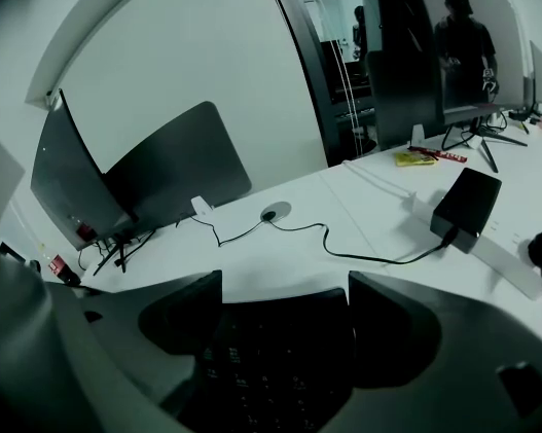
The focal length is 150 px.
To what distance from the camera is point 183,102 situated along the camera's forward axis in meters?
0.419

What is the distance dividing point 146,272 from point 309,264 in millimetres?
380

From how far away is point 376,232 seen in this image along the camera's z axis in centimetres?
18.5

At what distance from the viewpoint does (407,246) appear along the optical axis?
5.90 inches

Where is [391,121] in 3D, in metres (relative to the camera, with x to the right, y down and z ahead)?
(0.297, -0.229, 0.278)

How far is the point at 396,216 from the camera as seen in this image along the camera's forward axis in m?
0.188

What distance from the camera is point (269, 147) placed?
52.5 centimetres

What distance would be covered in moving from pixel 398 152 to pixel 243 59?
0.548 meters

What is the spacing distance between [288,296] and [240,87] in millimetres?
575

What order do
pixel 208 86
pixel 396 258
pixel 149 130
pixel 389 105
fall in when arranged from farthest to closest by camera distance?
pixel 149 130 → pixel 208 86 → pixel 389 105 → pixel 396 258

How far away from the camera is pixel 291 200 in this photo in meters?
0.329

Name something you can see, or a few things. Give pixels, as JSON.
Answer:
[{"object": "dark keys", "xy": [275, 367]}]

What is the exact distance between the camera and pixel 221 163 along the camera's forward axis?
0.351 metres

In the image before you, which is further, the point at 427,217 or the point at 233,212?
the point at 233,212

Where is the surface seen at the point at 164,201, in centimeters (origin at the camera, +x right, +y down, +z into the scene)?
(-31.7, -3.9, 41.4)

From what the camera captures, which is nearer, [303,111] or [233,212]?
[233,212]

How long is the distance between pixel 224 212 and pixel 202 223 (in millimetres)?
70

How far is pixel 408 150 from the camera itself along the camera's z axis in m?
0.293
